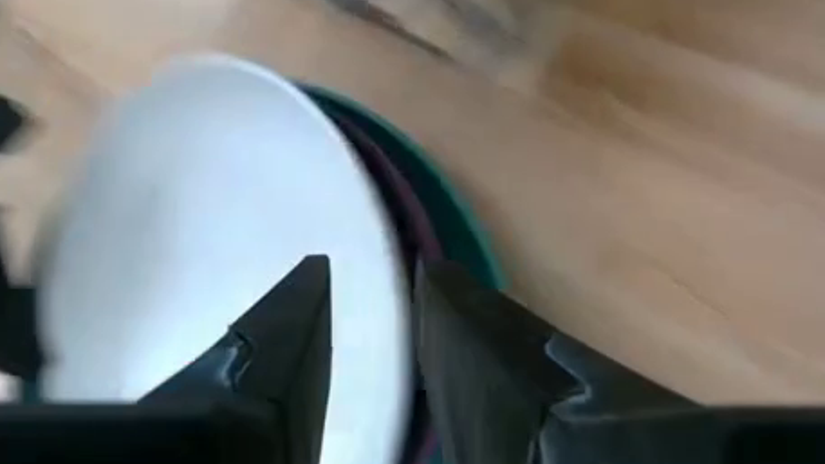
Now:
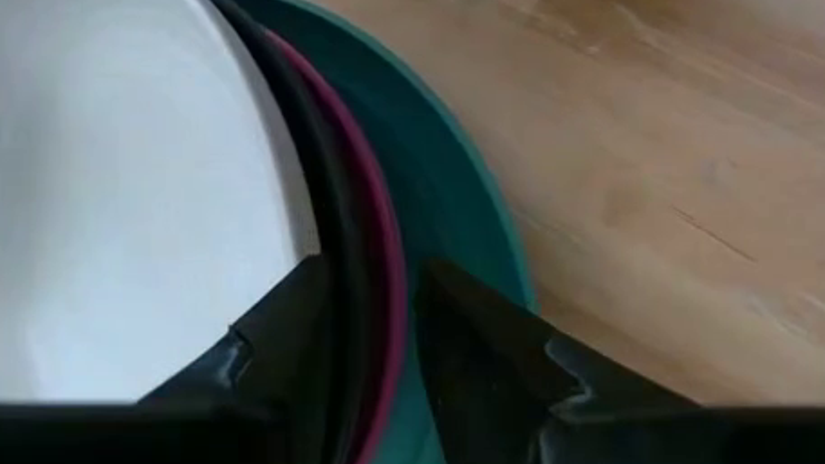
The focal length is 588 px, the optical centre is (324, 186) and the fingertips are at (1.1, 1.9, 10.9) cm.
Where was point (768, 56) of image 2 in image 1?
[725, 131]
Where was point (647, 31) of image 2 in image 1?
[626, 112]
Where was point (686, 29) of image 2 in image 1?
[657, 110]
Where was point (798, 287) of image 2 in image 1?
[776, 340]
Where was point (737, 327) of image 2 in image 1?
[720, 372]
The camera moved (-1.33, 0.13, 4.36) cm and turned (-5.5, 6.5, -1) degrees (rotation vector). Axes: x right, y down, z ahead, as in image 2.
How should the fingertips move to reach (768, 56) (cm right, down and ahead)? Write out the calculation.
In image 1: (725, 131)
Lens distortion: small
With the camera's turn undone = (725, 131) rotated by (5.5, -6.5, 1) degrees = (639, 85)
Shift in x = 639 − 768 = -129 px
Pixels from centre = 639 − 324 = 315 px
Depth = (focal length × move right − pixels from centre × move ahead) ÷ shift = (588 × (-1.33) − 315 × 4.36) ÷ (-129) = (-782.04 − 1373.4) ÷ (-129) = -2155.44 ÷ (-129) = 16.7 cm
Right of the camera ≈ 12.8 cm
Down from the camera ≈ -3.7 cm
Offset = (right, down, depth) − fingertips = (12.8, -3.7, 16.7) − (1.1, 1.9, 10.9) = (11.7, -5.6, 5.8) cm
Between the fingers? no
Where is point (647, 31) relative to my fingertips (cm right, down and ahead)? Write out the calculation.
In image 1: (626, 112)
Lens distortion: small
With the camera's turn undone = (626, 112) rotated by (5.5, -6.5, 1) degrees = (552, 64)
Shift in x = 552 − 647 = -95 px
Pixels from centre = 552 − 324 = 228 px
Depth = (focal length × move right − pixels from centre × move ahead) ÷ shift = (588 × (-1.33) − 228 × 4.36) ÷ (-95) = (-782.04 − 994.08) ÷ (-95) = -1776.12 ÷ (-95) = 18.7 cm
Right of the camera = (x − centre x) × depth ÷ focal length = (647 − 324) × 18.7 ÷ 588 = 10.3 cm
Down from the camera = (y − centre y) × depth ÷ focal length = (31 − 186) × 18.7 ÷ 588 = -4.9 cm
Offset = (right, down, depth) − fingertips = (10.3, -4.9, 18.7) − (1.1, 1.9, 10.9) = (9.2, -6.8, 7.8) cm
Between the fingers? no
